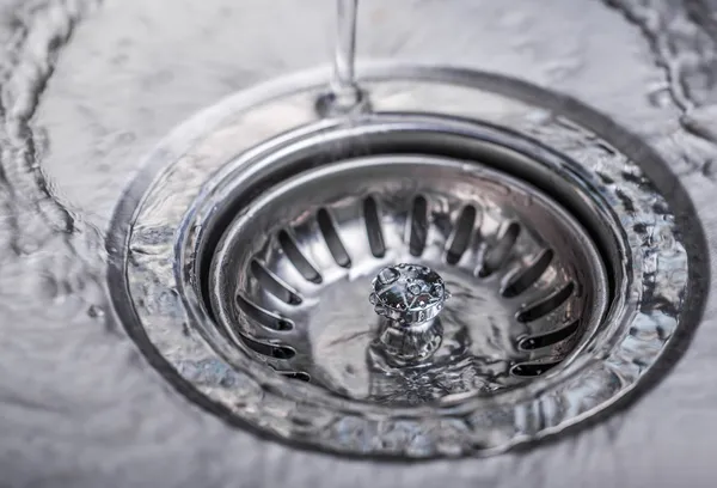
distance camera the drain strainer near (406,264)
In centimetres, please. Answer in JSON. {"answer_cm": 28.8}
Judging from the image, how far is the drain strainer near (406,264) from the center knob of strainer near (409,311), in centimetres? Answer in JSON. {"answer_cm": 1.3}
the depth at the center knob of strainer near (409,311), in centimetres? Answer in JSON. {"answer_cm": 27.9}
